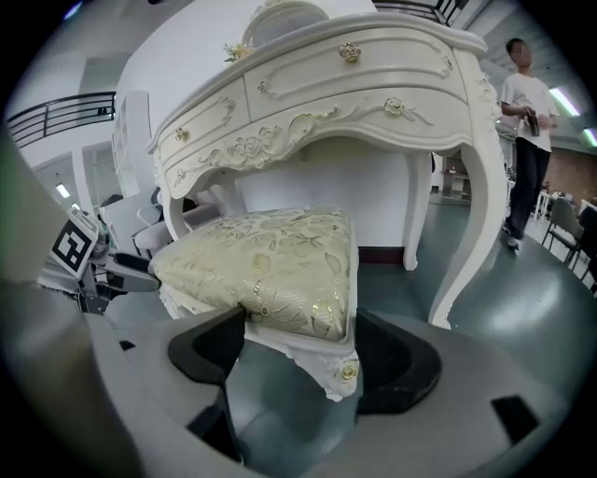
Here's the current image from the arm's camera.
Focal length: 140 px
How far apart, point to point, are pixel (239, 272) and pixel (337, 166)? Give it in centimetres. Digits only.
59.4
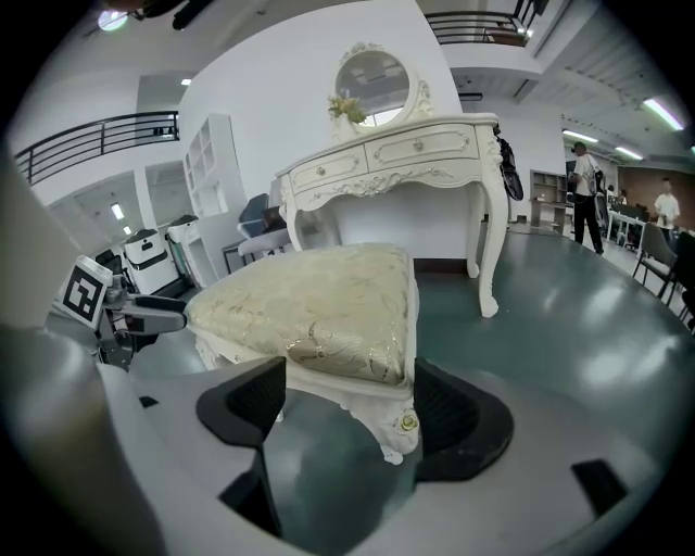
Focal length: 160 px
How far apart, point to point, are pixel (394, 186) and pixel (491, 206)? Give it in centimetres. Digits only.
34.7
